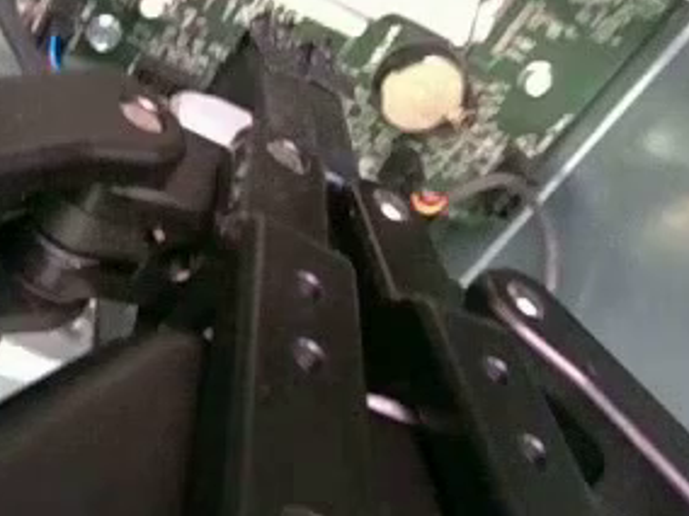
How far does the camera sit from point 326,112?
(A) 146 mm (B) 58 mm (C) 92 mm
A
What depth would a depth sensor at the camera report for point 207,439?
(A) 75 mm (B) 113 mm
A
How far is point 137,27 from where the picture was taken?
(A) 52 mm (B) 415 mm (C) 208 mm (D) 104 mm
C
